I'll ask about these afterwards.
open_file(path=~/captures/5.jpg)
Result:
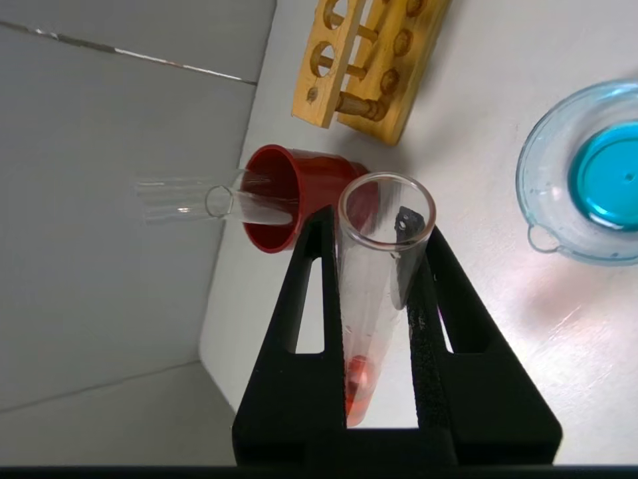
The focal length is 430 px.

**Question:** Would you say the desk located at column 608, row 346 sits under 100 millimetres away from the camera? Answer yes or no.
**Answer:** no

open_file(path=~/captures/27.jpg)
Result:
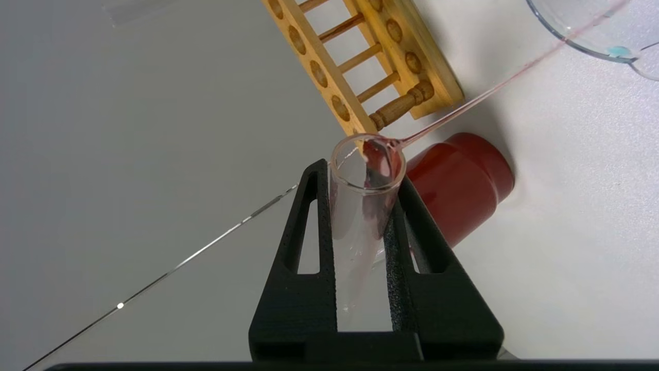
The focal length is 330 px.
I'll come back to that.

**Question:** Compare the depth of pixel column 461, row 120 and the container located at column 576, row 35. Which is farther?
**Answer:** pixel column 461, row 120

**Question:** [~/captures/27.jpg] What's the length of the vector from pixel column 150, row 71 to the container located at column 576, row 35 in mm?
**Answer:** 424 millimetres

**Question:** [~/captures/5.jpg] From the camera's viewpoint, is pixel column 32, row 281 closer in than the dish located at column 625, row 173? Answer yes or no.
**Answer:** no

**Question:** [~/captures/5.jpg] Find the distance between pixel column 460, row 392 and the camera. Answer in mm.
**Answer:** 71 millimetres

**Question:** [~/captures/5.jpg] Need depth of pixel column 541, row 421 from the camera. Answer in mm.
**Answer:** 66 millimetres

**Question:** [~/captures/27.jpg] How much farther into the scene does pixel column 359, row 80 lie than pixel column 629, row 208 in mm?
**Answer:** 201 millimetres

